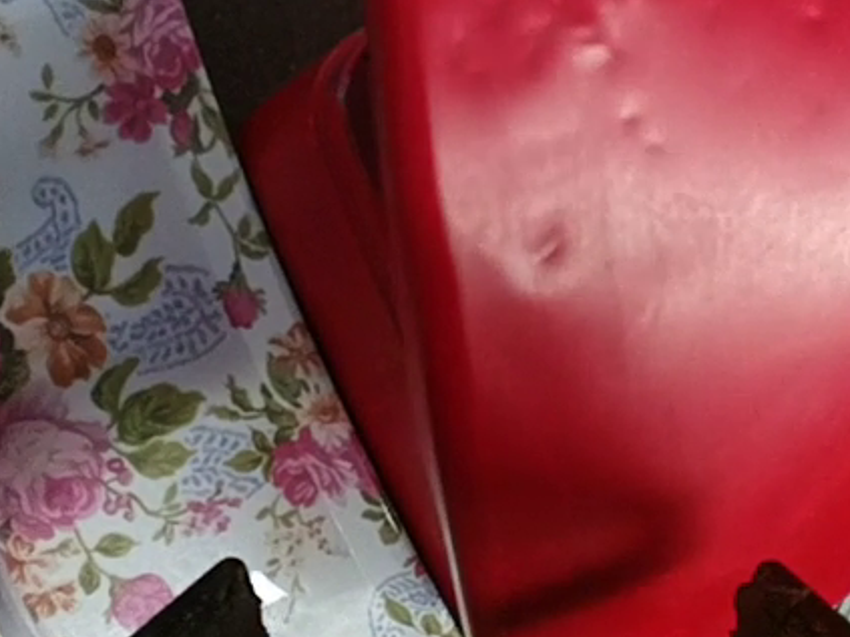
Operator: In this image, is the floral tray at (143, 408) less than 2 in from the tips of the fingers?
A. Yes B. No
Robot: B
